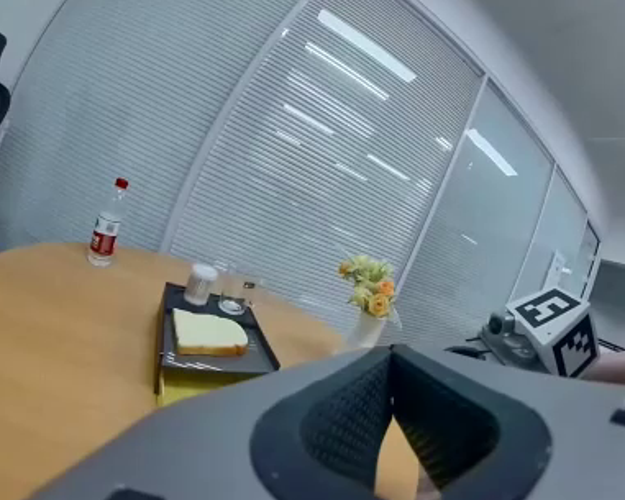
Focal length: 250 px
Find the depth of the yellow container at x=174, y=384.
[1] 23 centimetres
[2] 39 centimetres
[2] 39 centimetres
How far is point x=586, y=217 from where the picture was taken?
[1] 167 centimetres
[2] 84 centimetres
[1] 167 centimetres
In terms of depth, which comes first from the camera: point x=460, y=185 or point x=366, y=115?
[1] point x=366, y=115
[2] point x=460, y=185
[1] point x=366, y=115
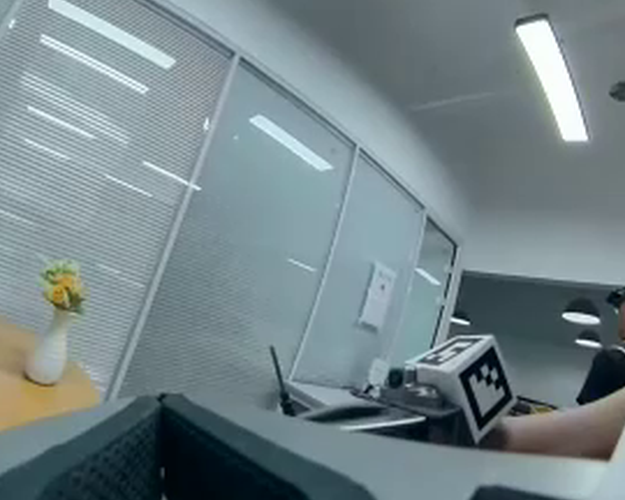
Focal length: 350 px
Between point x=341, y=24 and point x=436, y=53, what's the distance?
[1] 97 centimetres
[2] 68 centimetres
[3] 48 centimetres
[1] 97 centimetres
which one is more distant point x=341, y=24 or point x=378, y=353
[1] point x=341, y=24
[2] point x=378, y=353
[2] point x=378, y=353
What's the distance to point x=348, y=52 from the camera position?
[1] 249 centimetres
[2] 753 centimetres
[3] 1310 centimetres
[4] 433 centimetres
[1] 249 centimetres
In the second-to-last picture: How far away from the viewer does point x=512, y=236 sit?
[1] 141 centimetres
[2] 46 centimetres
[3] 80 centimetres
[1] 141 centimetres
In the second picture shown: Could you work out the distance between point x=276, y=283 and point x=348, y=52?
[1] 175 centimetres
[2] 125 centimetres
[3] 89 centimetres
[1] 175 centimetres
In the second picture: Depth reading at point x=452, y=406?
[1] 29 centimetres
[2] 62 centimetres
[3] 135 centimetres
[1] 29 centimetres
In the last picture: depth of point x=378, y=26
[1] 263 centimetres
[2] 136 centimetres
[1] 263 centimetres
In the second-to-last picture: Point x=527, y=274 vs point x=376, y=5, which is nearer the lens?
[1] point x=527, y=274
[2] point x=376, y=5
[2] point x=376, y=5
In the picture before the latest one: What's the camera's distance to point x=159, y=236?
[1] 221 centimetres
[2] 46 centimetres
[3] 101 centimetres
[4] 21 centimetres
[3] 101 centimetres
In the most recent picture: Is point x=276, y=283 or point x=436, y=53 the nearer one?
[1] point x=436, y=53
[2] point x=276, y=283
[2] point x=276, y=283
